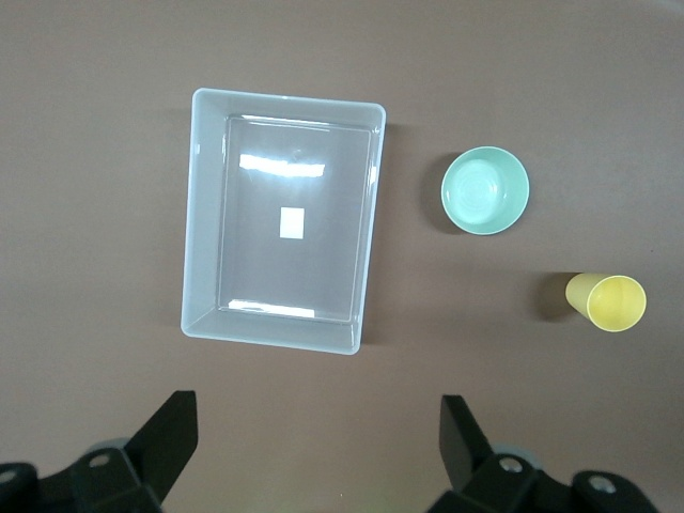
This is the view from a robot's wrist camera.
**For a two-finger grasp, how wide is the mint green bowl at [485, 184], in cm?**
My estimate is 12.1 cm.

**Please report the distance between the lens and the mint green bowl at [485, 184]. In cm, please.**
Maybe 61.1 cm.

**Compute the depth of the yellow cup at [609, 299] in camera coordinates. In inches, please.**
It's roughly 23.4 in from the lens.

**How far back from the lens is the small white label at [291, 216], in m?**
That's 0.629 m.

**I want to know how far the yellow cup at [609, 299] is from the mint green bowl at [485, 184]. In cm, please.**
Around 24.4 cm.

